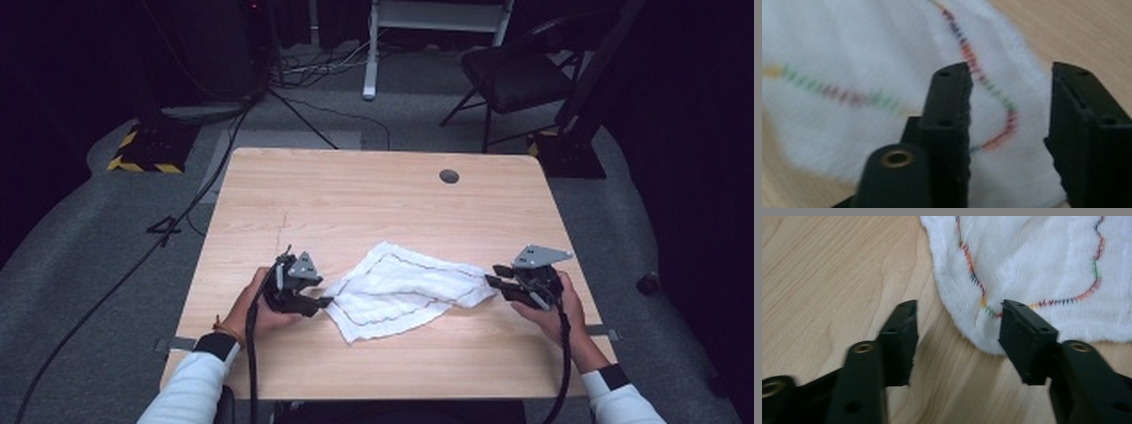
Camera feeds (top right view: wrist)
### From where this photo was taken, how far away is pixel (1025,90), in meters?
0.158 m

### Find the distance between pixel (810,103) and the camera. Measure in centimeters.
14.1 cm

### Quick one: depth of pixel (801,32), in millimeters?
154 mm

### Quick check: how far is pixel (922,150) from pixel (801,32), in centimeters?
10.4 cm

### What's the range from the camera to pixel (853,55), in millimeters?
150 mm

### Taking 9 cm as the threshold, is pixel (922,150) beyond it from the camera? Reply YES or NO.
NO

